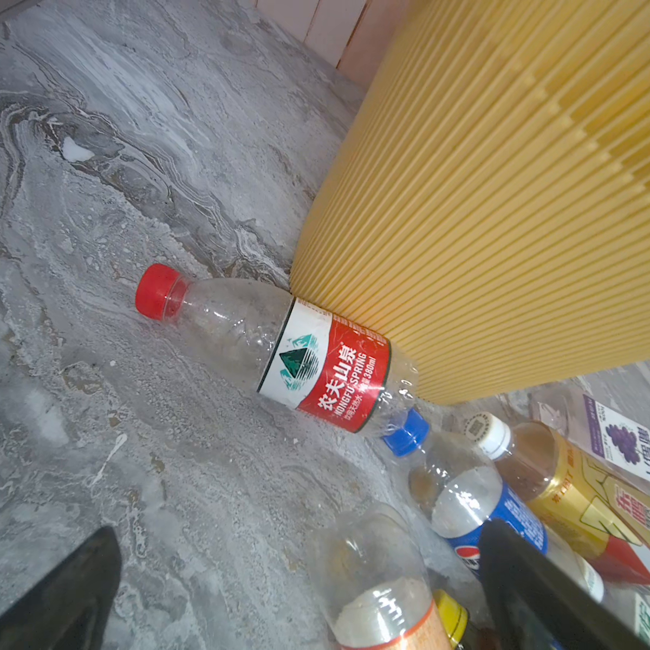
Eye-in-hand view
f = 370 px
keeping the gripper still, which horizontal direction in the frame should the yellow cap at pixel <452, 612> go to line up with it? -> left
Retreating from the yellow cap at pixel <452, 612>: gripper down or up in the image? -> up
